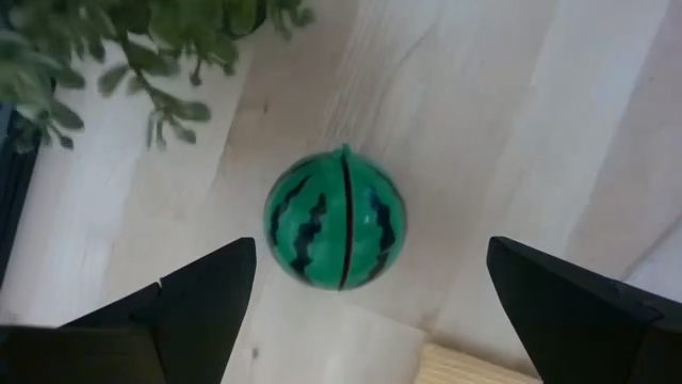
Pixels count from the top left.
Please work out how wide the round green toy watermelon @ (335, 207) is.
around 5.6 centimeters
How far is it from the bushy potted plant @ (197, 36) over to the round green toy watermelon @ (335, 207)?
around 7.1 centimeters
Looking at this photo, is the bushy potted plant @ (197, 36) or the round green toy watermelon @ (335, 207) farther from where the picture was taken?
the round green toy watermelon
